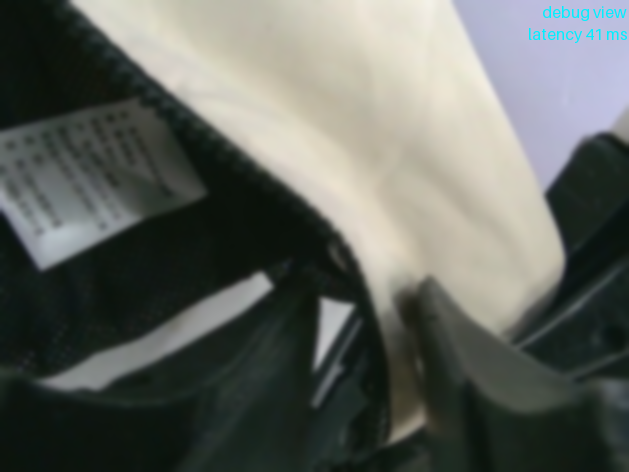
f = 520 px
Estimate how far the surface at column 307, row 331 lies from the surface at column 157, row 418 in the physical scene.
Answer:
8.4 cm
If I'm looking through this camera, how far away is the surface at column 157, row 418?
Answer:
5.3 cm
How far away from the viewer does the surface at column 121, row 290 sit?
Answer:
18.4 cm
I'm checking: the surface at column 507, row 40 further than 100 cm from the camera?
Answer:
no
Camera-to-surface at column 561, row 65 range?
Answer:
54.3 cm
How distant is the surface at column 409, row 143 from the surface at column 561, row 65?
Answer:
49.8 cm
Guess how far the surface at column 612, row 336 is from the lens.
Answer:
14.0 cm
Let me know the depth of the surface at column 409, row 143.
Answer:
14.3 cm
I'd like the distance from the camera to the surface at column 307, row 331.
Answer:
13.6 cm
